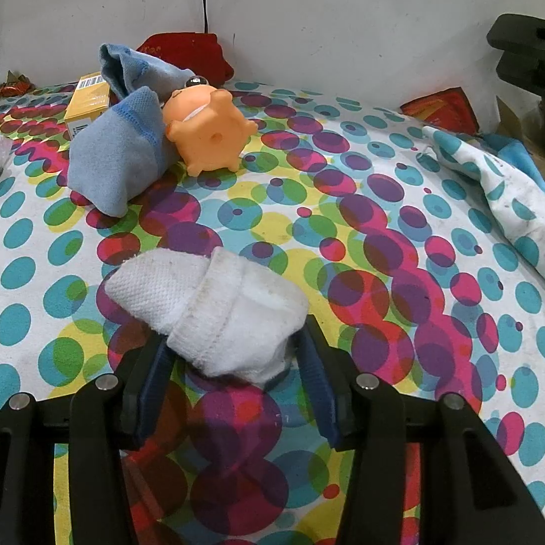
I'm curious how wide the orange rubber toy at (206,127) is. 41 mm
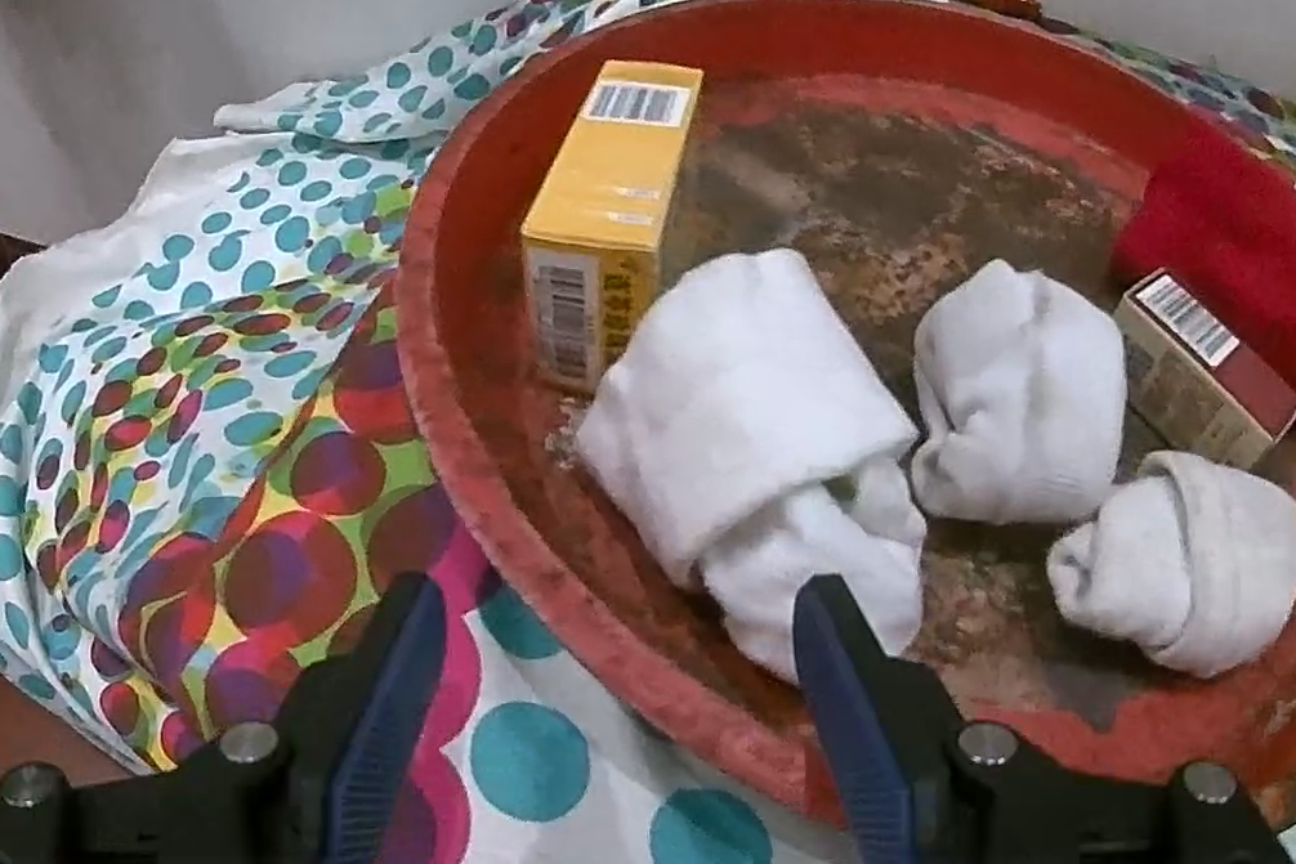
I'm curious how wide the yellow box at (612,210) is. 31 mm
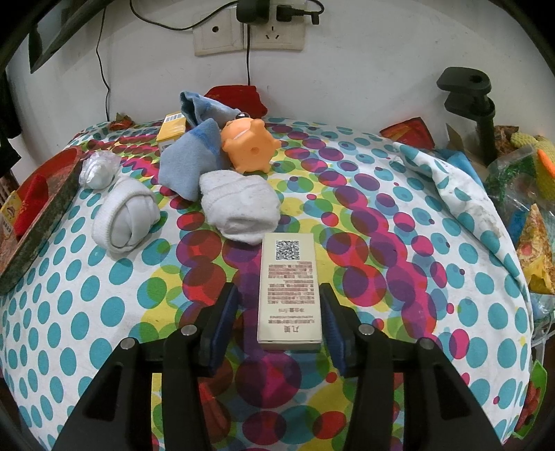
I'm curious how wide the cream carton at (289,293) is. 29 mm
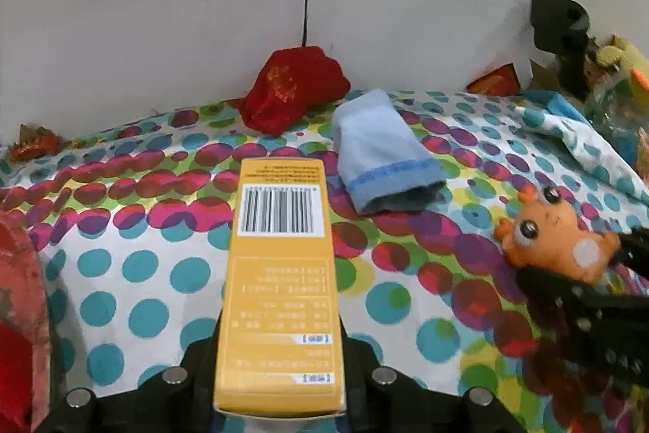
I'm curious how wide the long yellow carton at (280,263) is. 29 mm
